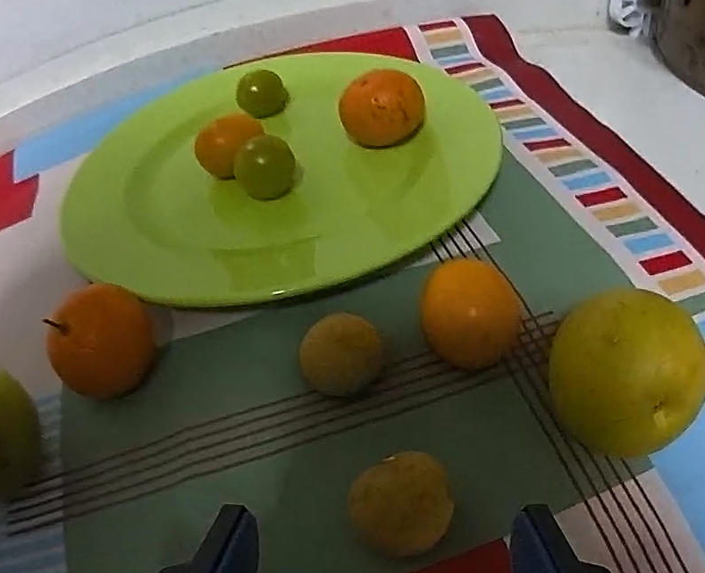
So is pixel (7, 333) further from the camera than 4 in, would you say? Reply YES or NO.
YES
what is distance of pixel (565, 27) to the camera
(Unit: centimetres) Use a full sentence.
The depth of pixel (565, 27) is 40.7 cm.
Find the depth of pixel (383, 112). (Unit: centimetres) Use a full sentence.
The distance from the camera to pixel (383, 112) is 25.5 cm.
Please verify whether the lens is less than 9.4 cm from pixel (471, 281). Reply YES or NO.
NO
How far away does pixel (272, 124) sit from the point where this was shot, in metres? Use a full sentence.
Pixel (272, 124) sits 0.305 m from the camera.
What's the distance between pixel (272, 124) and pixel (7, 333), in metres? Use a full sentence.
distance from pixel (272, 124) to pixel (7, 333) is roughly 0.180 m
